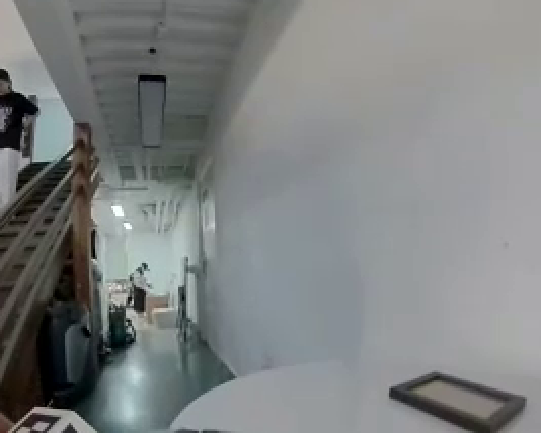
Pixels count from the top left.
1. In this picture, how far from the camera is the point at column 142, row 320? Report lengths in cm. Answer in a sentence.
The camera is 366 centimetres from the point at column 142, row 320.
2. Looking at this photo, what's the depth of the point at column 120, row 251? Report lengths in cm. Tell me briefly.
Around 377 centimetres.
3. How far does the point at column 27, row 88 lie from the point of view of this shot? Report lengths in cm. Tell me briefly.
Depth: 345 centimetres.
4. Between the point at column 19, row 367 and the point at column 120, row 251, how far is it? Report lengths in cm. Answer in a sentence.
My estimate is 265 centimetres.
